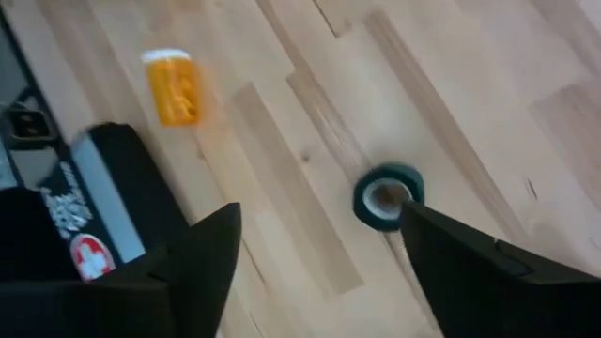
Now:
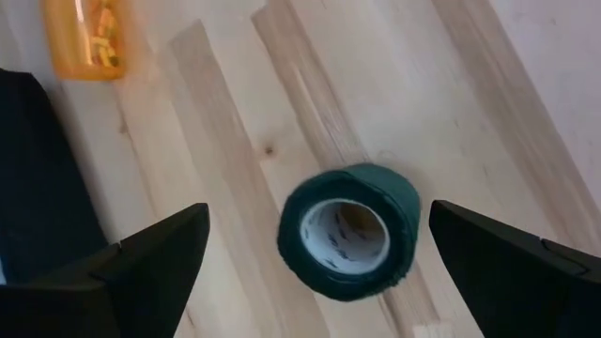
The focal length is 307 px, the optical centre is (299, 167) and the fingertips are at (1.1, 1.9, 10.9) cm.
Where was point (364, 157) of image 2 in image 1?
[365, 157]
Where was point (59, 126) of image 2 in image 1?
[152, 158]
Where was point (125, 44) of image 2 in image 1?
[199, 100]
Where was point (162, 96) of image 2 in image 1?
[228, 131]
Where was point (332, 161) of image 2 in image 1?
[346, 161]
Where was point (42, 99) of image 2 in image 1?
[137, 140]
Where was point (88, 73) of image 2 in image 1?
[177, 121]
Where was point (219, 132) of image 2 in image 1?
[271, 151]
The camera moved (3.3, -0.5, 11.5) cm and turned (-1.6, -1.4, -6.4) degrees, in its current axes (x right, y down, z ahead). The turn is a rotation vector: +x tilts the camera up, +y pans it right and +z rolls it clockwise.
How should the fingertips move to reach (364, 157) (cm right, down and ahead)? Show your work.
Same point in image 1: (365, 157)
Lens distortion: small, but there's too little parallax to triangulate reliably
Depth ≈ 16.3 cm
Right of the camera = (x − centre x) × depth / focal length = (364 − 299) × 16.3 / 307 = 3.5 cm
Down from the camera = (y − centre y) × depth / focal length = (157 − 167) × 16.3 / 307 = -0.5 cm
Offset = (right, down, depth) − fingertips = (3.5, -0.5, 16.3) − (1.1, 1.9, 10.9) = (2.4, -2.4, 5.4) cm
Between the fingers? no
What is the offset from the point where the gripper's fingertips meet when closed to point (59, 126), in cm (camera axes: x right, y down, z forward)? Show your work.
Same point in image 1: (152, 158)
Lens distortion: small
With the camera's turn undone = (152, 158) rotated by (1.6, 1.4, 6.4) degrees = (163, 134)
Parallax in x = 163 − 59 = 104 px
Pixels from centre = 163 − 299 = -136 px
Depth = (focal length × move right − pixels from centre × move ahead) / parallax = (307 × 3.3 − (-136) × 11.5) / 104 = (1013.1 − (-1564)) / 104 = 2577.1 / 104 = 24.8 cm
Right of the camera ≈ -19.7 cm
Down from the camera ≈ -3.4 cm
Offset = (right, down, depth) − fingertips = (-19.7, -3.4, 24.8) − (1.1, 1.9, 10.9) = (-20.8, -5.3, 13.9) cm
Between the fingers? no
